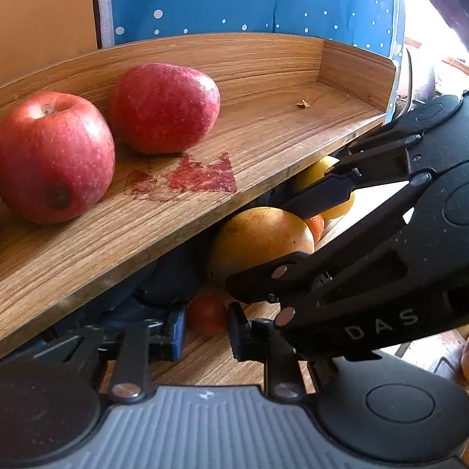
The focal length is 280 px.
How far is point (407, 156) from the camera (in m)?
0.086
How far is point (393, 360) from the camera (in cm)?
6.3
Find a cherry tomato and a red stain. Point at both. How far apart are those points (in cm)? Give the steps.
Cherry tomato: at (205, 312), depth ≈ 15.5 cm
Red stain: at (191, 176), depth ≈ 15.4 cm
Difference in the image plane ≈ 7.8 cm
Depth difference = 15.5 − 15.4 = 0.1 cm
Distance = √(difference in the image plane² + depth difference²) = √(7.8² + 0.1²) = 7.8 cm
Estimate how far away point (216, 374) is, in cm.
14.5
